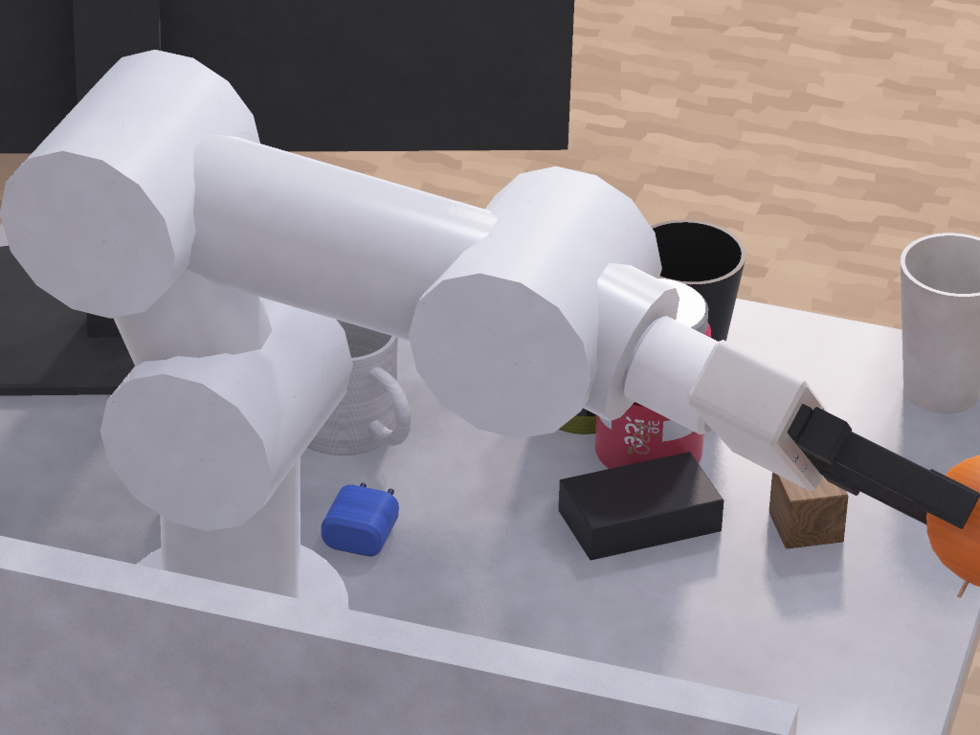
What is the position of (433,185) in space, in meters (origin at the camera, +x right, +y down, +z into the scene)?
(-0.058, -0.187, 3.944)

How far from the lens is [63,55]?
8.292 feet

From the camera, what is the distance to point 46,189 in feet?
7.088

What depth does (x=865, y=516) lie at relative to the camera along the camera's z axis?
250.6 centimetres

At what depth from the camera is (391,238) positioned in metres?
2.164

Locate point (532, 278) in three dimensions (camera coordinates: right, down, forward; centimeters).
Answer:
(2.4, -4.9, 212.6)

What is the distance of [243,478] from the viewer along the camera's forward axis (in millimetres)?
2225

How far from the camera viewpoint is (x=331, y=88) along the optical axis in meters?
2.553

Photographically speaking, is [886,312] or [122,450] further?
[886,312]

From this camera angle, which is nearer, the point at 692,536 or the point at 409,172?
the point at 692,536

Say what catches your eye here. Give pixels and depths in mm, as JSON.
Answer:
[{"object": "box", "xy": [640, 505], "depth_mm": 2466}, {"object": "cup", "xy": [941, 322], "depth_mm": 2547}]

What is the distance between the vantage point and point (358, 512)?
2.454m

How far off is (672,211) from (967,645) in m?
1.554

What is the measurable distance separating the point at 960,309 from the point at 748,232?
4.450 feet

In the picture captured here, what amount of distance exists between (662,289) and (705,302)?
330 mm

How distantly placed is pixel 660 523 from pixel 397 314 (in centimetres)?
35.6

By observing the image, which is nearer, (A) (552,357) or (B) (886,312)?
(A) (552,357)

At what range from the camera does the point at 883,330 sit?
267.7 centimetres
